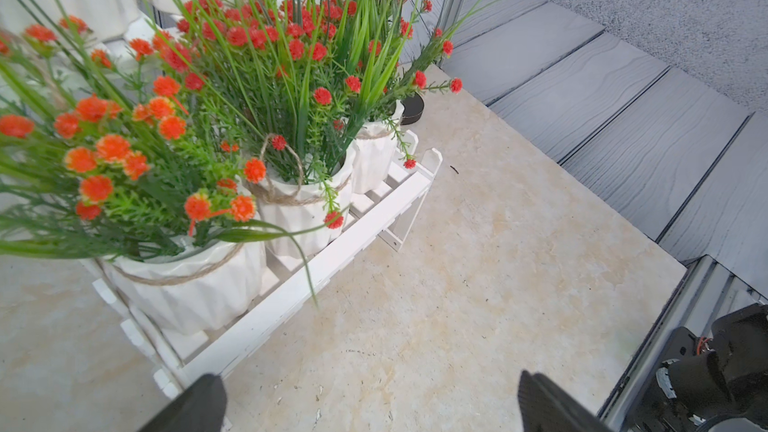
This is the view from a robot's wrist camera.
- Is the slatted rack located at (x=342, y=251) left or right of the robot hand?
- left
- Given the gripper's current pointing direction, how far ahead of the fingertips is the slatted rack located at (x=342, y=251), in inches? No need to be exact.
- 6 in
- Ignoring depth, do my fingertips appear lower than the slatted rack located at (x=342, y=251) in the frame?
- yes
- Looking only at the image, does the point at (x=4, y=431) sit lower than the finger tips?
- yes
